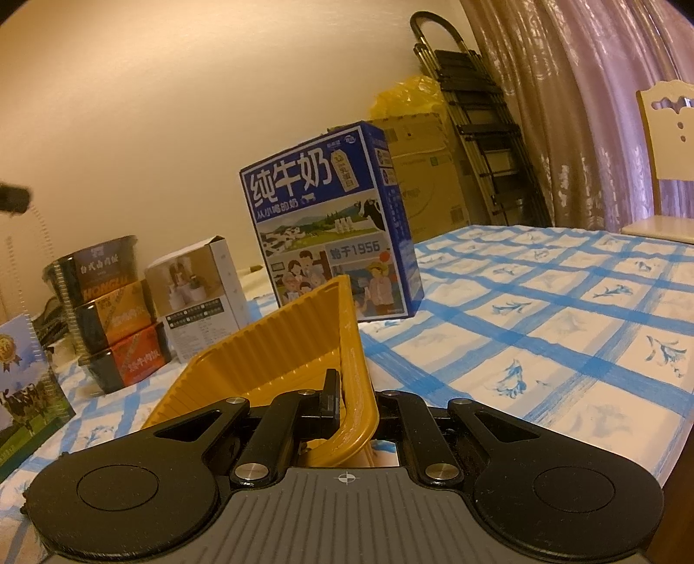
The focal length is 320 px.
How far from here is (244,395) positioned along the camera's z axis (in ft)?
1.069

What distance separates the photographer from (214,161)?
1.178 meters

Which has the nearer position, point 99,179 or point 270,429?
point 270,429

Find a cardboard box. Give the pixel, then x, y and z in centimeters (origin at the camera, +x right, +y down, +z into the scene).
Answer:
(425, 174), at (24.1, -38.4, 91.6)

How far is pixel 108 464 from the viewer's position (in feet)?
0.158

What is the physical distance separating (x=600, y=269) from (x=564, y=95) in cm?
134.1

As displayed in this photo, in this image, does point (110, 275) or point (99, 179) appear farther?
point (99, 179)

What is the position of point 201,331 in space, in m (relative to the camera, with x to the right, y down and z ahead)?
(-0.248, 0.053, 0.514)

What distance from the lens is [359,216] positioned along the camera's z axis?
1.422 feet

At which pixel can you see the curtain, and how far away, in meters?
(586, 87), 0.905 meters

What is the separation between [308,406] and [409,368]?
0.245 m

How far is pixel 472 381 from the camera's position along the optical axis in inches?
10.53

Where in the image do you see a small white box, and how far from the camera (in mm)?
[195,291], 498 mm

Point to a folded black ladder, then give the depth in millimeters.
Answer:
[477,113], 1403 millimeters

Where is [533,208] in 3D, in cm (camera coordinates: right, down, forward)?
(106.0, -52.2, 156.3)

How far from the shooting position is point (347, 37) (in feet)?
4.053

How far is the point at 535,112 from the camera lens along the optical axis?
1291 mm

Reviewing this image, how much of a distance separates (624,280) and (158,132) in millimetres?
1554

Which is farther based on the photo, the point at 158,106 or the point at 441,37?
the point at 441,37

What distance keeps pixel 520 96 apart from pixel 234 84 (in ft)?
4.779

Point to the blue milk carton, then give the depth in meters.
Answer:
(330, 226), 0.455 meters

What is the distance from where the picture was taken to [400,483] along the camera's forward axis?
2.12 inches

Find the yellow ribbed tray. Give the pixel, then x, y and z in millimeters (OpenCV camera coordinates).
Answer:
[278, 347], at (-69, 48, 322)
